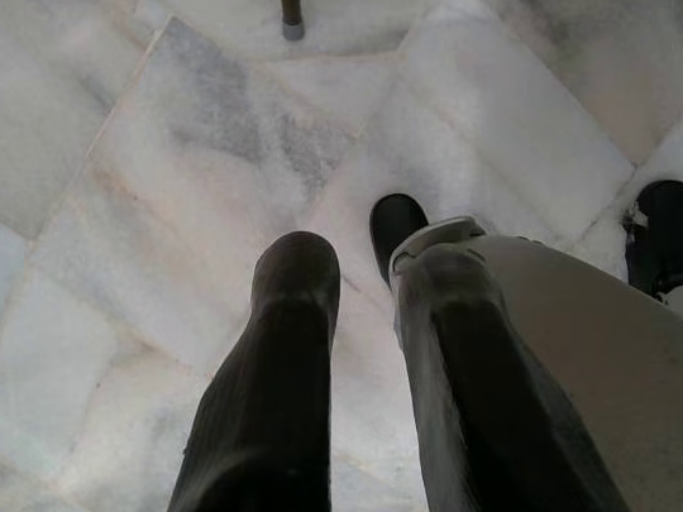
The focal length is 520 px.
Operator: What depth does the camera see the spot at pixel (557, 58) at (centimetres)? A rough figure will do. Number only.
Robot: 58
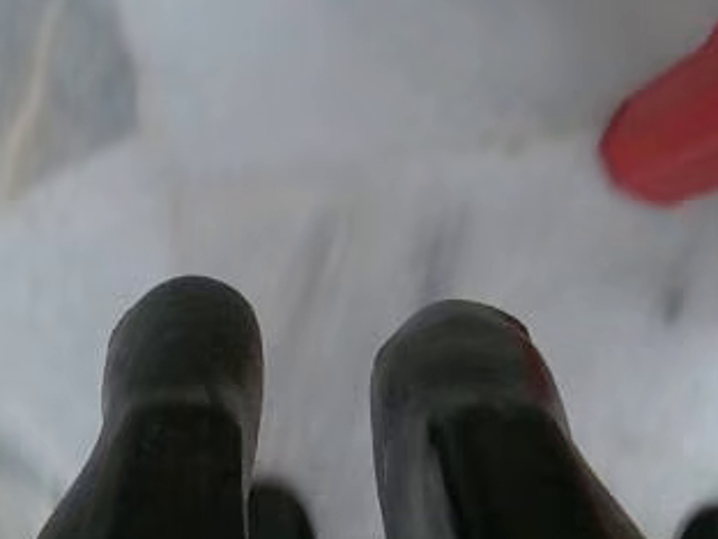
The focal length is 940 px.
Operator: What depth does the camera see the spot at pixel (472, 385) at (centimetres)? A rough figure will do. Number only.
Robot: 8
